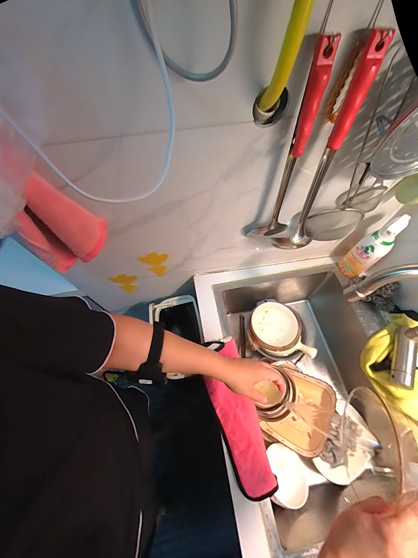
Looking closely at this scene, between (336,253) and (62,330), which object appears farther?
(336,253)

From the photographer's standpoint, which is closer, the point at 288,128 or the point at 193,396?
the point at 288,128

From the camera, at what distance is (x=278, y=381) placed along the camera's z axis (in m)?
0.433

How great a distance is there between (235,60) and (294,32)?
57mm

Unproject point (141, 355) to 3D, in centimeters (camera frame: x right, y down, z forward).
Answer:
(-10.7, 12.1, 35.2)

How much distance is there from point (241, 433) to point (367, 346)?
1.291 ft

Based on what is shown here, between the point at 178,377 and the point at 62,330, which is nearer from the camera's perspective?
the point at 62,330

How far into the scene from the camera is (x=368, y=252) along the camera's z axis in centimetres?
57.3

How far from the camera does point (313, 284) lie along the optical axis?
29.59 inches

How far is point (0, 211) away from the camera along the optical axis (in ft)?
0.760

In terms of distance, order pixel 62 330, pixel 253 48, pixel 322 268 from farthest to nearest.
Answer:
1. pixel 322 268
2. pixel 62 330
3. pixel 253 48

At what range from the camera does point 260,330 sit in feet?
2.469

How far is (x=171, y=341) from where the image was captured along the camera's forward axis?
0.387m

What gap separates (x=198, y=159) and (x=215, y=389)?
1.642ft

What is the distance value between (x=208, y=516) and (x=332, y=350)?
1.000m

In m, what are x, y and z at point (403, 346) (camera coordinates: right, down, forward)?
(0.476, 0.166, 0.540)

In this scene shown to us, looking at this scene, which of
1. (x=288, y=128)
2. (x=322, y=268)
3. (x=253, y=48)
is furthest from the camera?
(x=322, y=268)

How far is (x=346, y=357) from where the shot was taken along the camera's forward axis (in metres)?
0.751

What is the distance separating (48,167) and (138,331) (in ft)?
0.878

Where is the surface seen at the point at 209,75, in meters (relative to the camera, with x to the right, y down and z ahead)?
(0.001, -0.220, 0.239)

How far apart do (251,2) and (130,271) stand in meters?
0.538

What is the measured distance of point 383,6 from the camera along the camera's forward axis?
235mm

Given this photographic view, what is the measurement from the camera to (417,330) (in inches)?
20.18
